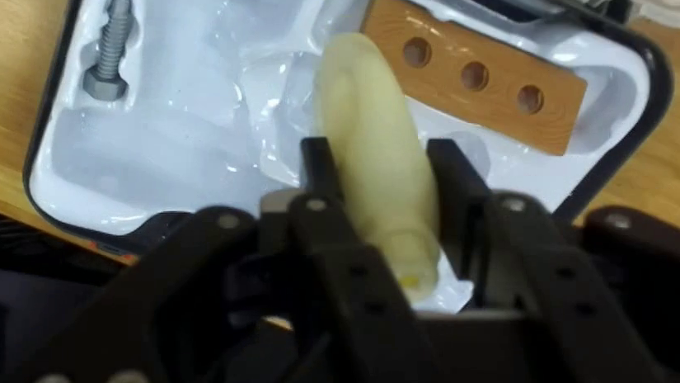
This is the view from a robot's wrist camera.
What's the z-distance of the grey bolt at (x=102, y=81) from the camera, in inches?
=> around 10.9 in
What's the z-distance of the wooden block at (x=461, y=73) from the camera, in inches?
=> around 11.1 in
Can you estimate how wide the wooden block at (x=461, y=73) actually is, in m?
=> around 0.039 m
